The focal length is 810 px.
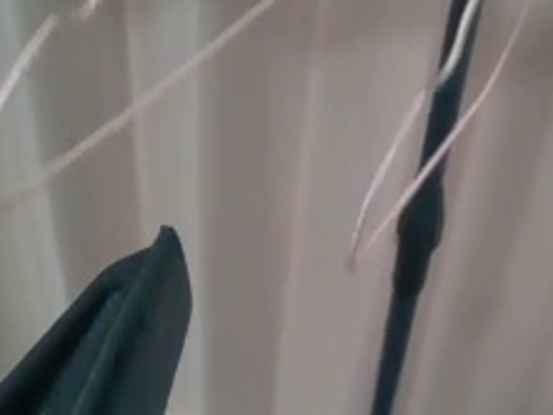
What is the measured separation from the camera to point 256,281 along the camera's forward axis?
106.4cm

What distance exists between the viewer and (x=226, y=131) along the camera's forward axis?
942 millimetres

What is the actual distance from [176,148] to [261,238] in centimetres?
14.9

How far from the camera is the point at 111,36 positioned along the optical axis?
2.908 feet

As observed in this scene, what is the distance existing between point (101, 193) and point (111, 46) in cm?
18.6

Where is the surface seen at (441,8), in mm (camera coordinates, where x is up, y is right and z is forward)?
(199, 168, 825)

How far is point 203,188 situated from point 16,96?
0.706 ft

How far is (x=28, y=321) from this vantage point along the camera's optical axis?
1.154 m

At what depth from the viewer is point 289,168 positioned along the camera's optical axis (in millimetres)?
959

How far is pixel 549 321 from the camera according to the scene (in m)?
1.062

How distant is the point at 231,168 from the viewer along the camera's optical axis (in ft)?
3.183

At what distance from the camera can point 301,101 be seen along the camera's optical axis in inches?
35.71

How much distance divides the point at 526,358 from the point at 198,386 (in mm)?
475

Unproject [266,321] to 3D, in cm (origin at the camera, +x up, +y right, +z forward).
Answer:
(-15.3, -1.0, 110.7)

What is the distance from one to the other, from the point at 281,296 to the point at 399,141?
289 millimetres

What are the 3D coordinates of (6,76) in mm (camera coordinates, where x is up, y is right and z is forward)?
(133, -273, 937)

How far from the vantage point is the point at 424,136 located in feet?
2.767
